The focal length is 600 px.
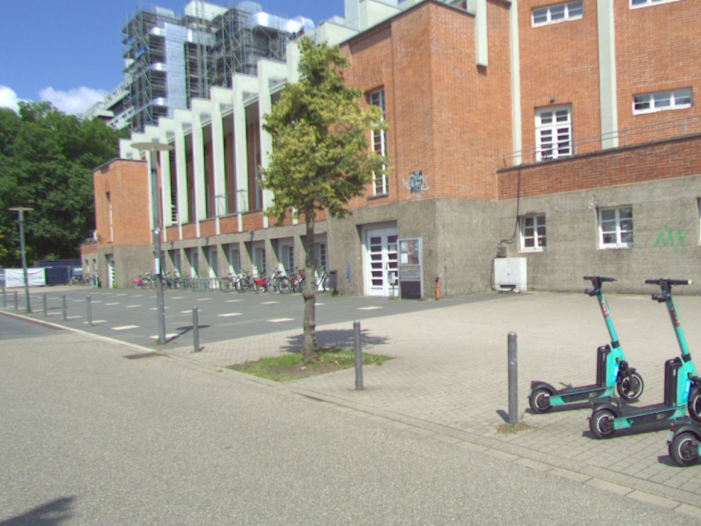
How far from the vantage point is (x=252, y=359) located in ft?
31.5

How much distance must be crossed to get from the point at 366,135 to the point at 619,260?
34.9 feet

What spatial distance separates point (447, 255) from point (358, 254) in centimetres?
424

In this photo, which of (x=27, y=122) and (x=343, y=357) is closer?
(x=343, y=357)

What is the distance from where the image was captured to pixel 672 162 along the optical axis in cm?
1491

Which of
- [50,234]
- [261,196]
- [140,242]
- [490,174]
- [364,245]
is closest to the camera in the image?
[490,174]

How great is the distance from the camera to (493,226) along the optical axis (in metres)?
19.7

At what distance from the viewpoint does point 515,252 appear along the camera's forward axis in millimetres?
19340

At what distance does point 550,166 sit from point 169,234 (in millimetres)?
30715

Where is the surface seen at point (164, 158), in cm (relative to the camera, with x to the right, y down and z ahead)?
(-1268, -703, 4349)

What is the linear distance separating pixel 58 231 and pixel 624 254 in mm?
66601

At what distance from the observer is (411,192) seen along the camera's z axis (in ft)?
62.6

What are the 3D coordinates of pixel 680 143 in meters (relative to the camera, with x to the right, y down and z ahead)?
(8.56, -3.02, 14.74)

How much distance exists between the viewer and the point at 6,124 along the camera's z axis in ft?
234

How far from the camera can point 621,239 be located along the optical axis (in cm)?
1646

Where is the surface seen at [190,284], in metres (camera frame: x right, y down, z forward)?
(-10.20, 1.34, 40.33)

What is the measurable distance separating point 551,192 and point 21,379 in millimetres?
14547

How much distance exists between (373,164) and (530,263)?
1151cm

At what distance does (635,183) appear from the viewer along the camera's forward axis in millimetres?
15752

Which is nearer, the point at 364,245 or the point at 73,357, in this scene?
the point at 73,357

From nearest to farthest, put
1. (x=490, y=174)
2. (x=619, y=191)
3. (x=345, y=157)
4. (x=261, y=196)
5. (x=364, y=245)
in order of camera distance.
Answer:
1. (x=345, y=157)
2. (x=619, y=191)
3. (x=490, y=174)
4. (x=364, y=245)
5. (x=261, y=196)

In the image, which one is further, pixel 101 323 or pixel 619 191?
pixel 101 323

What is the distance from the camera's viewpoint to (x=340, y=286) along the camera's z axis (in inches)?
885
